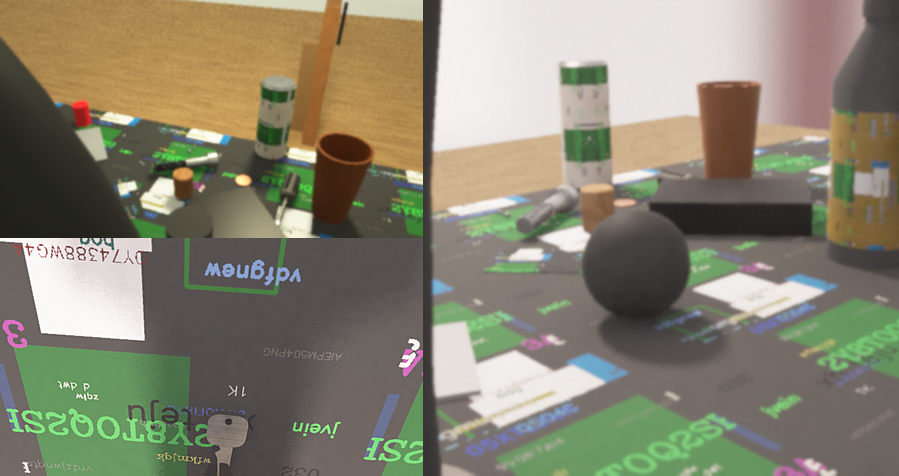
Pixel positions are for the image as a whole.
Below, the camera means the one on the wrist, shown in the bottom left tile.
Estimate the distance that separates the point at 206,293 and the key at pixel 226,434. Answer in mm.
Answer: That's roughly 71 mm.
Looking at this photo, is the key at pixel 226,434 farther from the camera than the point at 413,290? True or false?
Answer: true
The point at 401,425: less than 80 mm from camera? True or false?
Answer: false
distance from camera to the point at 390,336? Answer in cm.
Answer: Roughly 12.8 cm from the viewpoint.
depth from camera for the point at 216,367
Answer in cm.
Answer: 13.8 cm, roughly.
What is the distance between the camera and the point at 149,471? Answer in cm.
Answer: The depth is 17.0 cm.
